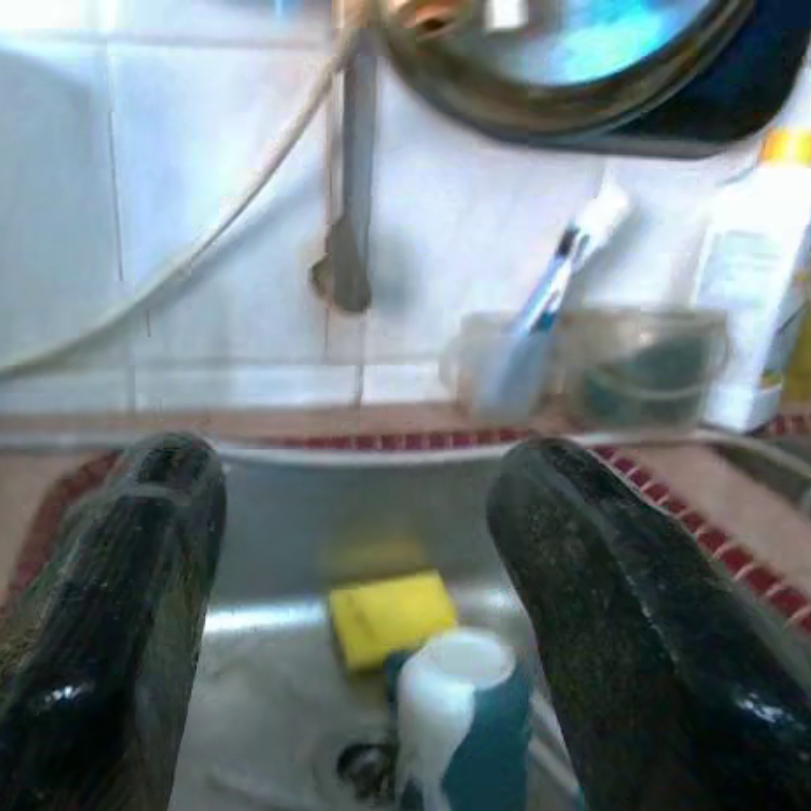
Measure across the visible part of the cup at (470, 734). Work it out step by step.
Actual size ≈ 7.6 cm
Endpoints: (397, 734), (529, 734)
Apparent size = 529 - 397 = 132 px
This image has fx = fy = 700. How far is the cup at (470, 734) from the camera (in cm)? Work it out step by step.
Depth = focal length · actual size / apparent size = 700 · 7.6 / 132 = 40.3 cm
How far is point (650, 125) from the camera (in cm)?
52.2
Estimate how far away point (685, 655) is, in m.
0.061
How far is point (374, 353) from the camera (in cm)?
58.8
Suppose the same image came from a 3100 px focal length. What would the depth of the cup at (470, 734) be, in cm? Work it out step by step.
Depth = focal length · actual size / apparent size = 3100 · 7.6 / 132 = 178.5 cm
